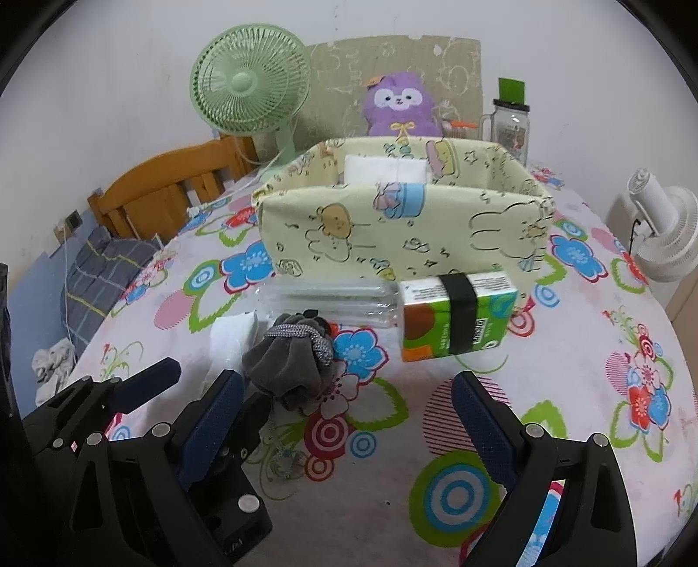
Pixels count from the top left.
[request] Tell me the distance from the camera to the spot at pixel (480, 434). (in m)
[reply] 0.08 metres
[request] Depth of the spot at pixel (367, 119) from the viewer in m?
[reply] 0.45 metres
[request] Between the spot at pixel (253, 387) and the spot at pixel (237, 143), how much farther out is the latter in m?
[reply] 0.38 metres
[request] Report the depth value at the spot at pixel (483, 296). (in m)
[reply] 0.14 metres
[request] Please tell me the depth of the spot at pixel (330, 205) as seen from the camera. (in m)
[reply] 0.15 metres
